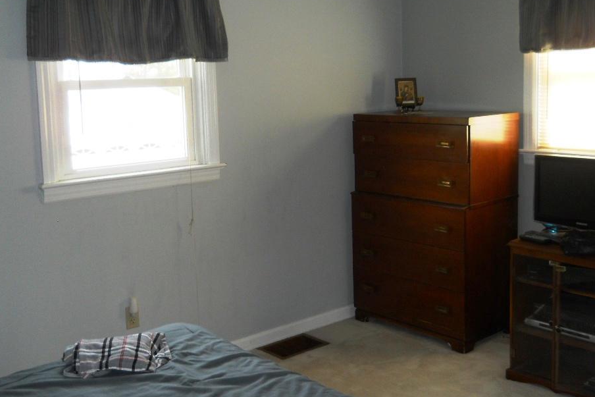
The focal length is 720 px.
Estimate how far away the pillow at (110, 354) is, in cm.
255.6
